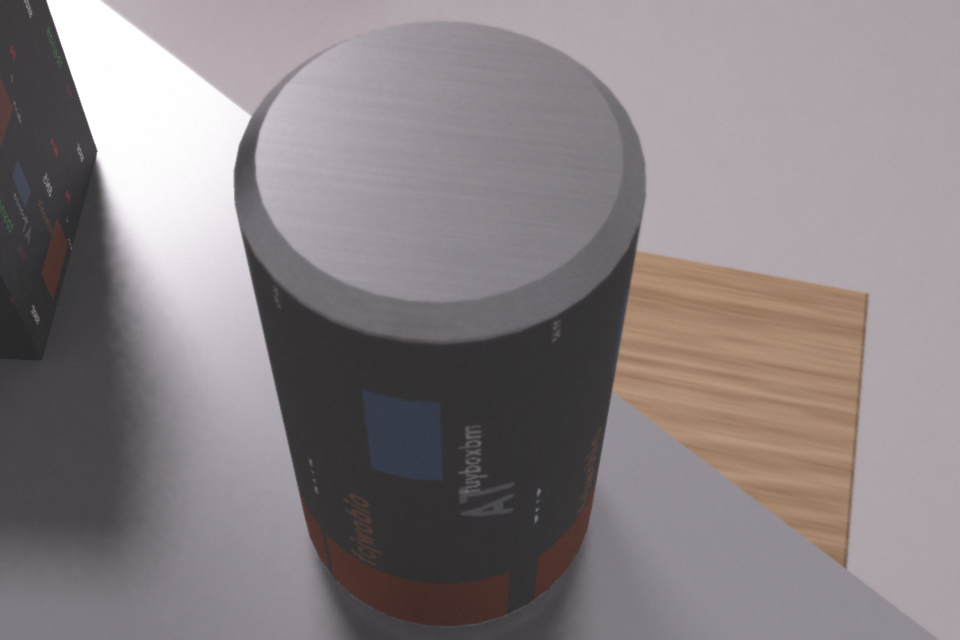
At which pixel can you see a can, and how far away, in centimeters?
(442, 306), 20.0 centimeters

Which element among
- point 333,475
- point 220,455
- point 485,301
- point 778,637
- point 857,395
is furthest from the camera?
point 857,395

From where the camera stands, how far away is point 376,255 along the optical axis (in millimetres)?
204

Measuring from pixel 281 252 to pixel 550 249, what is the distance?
0.133ft

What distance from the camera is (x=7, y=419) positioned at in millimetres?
328

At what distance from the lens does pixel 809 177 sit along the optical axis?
6.132 feet

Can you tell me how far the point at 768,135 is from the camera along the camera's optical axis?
1911 millimetres

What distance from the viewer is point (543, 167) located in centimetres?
21.4

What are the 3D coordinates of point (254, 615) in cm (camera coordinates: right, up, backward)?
(-5.0, -6.5, -30.1)

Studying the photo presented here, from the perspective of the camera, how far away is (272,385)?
33.4 cm

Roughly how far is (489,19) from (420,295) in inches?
74.25

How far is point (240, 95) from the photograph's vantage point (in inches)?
76.55

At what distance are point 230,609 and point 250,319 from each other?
0.077 metres

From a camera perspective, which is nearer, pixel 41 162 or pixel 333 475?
pixel 333 475

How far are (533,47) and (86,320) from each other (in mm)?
164

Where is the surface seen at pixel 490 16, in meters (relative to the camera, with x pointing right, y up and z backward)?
(0.016, 0.452, -2.037)

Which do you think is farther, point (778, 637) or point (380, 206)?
point (778, 637)

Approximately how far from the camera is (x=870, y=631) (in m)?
0.300
